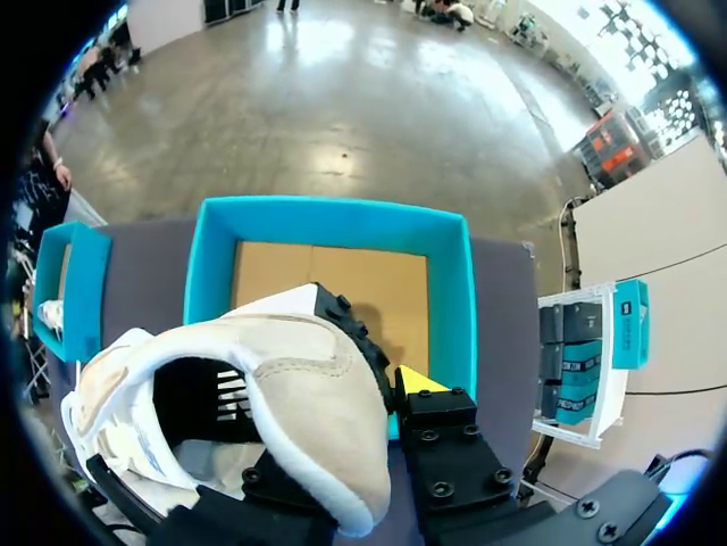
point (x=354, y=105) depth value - 1.52 m.
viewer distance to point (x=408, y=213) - 0.31 m.
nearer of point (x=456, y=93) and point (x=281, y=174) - Point (x=281, y=174).
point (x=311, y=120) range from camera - 1.39 m.
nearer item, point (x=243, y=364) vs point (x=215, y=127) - Point (x=243, y=364).
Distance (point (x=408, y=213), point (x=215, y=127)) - 1.88 m.
